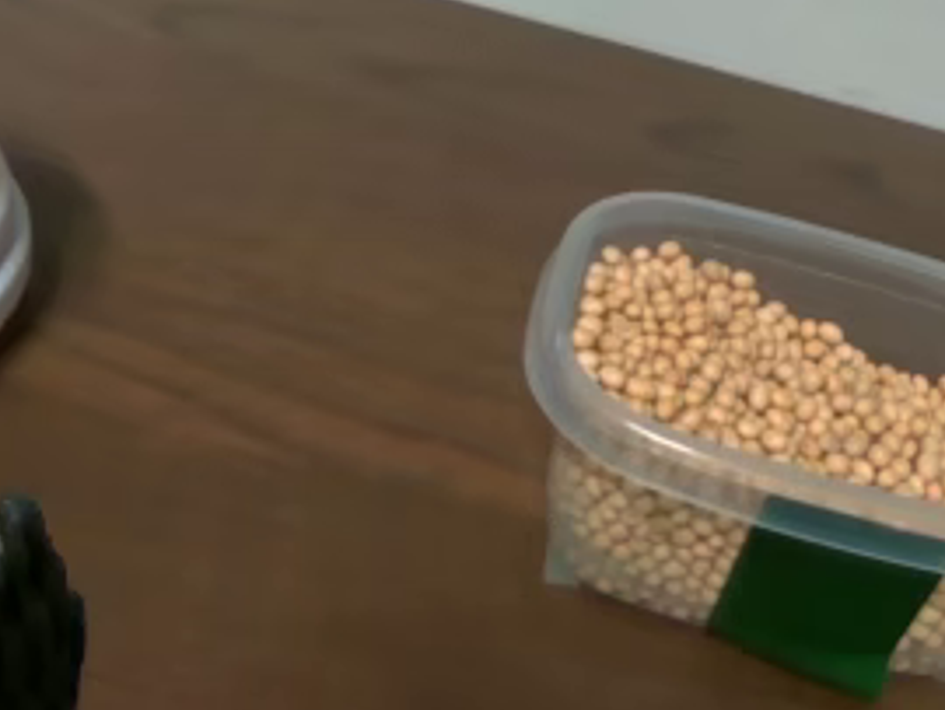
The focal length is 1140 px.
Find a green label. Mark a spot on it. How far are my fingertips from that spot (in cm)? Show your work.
Where the fingertips would meet: pixel (617, 632), depth ≈ 9.5 cm
Green label: pixel (820, 603), depth ≈ 27.8 cm
Forward = object depth − fingertip depth = 27.8 − 9.5 = 18.3 cm
Right of the fingertips ≈ 4.9 cm
Down from the fingertips ≈ 6.1 cm
Total distance = √(forward² + right² + down²) = √(18.3² + 4.9² + 6.1²) = 19.9 cm
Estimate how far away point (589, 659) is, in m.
0.284
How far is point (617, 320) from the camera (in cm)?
30.3
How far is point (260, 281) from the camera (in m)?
0.382
